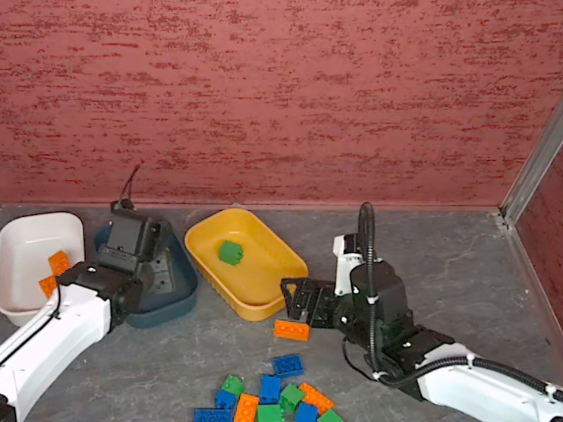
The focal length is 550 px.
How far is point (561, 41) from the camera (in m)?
0.96
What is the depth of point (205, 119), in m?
1.08
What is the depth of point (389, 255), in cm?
115.8
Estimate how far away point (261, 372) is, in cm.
98.4
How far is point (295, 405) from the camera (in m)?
0.92
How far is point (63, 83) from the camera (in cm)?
102.8
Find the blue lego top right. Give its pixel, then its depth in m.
(284, 366), 0.975 m
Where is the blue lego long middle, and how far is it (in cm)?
(203, 419), 91.8 cm
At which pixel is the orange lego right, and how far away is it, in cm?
(324, 404), 93.4 cm
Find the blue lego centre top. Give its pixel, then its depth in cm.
(269, 388), 94.8 cm
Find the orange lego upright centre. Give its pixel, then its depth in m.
(247, 403), 0.942 m
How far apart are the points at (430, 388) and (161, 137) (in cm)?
72.9
